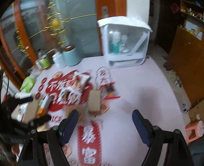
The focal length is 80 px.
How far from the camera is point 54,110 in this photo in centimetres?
36.6

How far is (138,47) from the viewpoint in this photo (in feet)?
1.36

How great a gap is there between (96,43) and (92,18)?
206 mm

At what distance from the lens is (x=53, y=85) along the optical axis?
47.8 cm

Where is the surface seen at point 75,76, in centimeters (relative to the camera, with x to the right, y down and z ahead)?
(-14.1, -3.9, 44.3)

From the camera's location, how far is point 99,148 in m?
0.25

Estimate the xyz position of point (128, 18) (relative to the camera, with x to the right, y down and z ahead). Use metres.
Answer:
(0.129, -0.337, 0.323)

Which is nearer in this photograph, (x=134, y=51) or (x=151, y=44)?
(x=134, y=51)

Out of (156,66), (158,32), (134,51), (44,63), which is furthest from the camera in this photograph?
(158,32)

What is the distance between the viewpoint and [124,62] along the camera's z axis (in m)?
0.48

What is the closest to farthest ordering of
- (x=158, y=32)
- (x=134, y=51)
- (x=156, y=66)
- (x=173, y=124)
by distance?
1. (x=173, y=124)
2. (x=134, y=51)
3. (x=156, y=66)
4. (x=158, y=32)

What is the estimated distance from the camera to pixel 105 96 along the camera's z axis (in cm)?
39.1

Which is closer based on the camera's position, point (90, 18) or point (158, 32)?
point (90, 18)

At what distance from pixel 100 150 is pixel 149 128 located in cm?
28.1

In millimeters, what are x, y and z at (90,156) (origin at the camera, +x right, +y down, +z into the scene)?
(-47, 276, 226)

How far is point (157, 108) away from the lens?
32.2cm

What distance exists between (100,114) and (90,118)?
48 mm

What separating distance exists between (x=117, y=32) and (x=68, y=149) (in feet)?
1.90

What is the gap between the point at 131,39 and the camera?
39.1 cm

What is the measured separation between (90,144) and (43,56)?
0.68 metres

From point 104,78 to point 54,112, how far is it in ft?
1.08

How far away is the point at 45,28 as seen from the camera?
429 mm

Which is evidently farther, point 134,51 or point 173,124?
point 134,51
